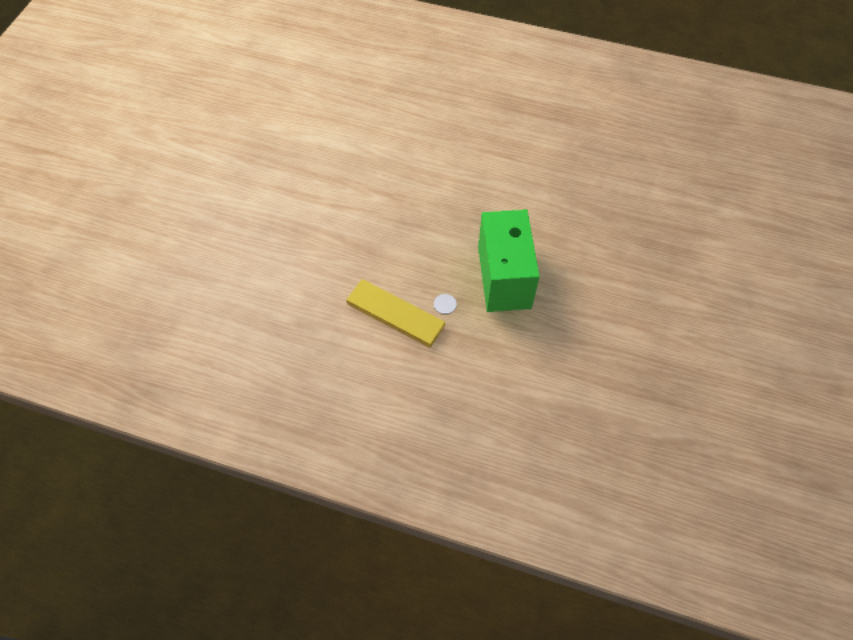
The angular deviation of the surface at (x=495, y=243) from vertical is 90 deg.
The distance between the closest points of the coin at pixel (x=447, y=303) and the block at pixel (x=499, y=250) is 2.9 cm.
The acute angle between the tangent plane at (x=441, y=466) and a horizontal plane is 0 deg.
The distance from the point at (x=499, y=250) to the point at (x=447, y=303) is 7.9 cm.
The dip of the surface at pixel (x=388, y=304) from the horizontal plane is 0 deg.
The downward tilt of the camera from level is 62 deg.
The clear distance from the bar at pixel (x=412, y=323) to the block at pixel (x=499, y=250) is 4.4 cm.
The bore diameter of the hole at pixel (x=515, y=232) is 1.2 cm.
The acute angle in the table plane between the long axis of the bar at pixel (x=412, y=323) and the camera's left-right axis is 31 deg.
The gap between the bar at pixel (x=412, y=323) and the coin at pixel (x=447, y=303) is 0.9 cm.
